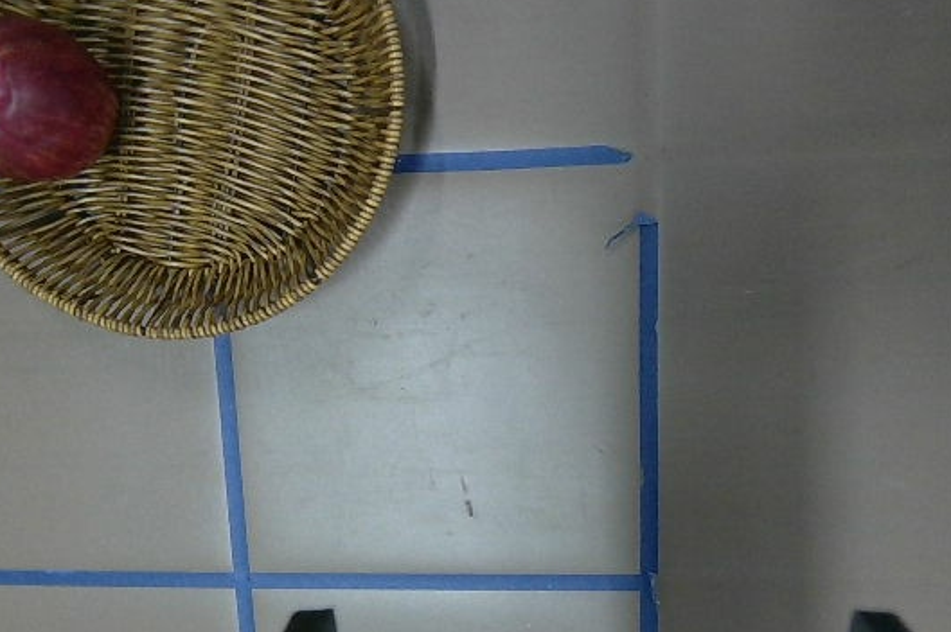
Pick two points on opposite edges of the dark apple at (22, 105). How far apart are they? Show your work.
Physical size ≈ 7.4 cm
Opposite edges: (22, 17), (22, 178)
Apparent size = 178 − 17 = 161 px
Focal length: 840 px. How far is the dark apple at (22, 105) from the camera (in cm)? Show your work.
Distance = focal length × physical size ÷ apparent size = 840 × 7.4 ÷ 161 = 38.6 cm
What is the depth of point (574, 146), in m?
0.43
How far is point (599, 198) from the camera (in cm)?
43.6
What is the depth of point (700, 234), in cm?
43.5
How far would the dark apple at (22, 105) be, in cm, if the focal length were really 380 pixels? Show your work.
Distance = focal length × physical size ÷ apparent size = 380 × 7.4 ÷ 161 = 17.5 cm
